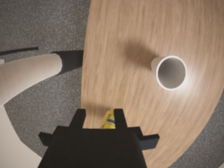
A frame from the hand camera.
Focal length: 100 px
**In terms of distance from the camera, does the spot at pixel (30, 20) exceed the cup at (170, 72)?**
Yes

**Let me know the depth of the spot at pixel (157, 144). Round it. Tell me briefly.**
Somewhere near 14 inches.

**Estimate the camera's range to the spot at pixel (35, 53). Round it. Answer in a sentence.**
I'd estimate 47 inches.

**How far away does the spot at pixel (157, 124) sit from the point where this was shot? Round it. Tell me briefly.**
Around 13 inches.

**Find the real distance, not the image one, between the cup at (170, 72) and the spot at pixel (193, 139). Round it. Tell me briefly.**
15 inches or so.

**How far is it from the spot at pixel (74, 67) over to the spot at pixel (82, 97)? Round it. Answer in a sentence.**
I'd say 5 inches.

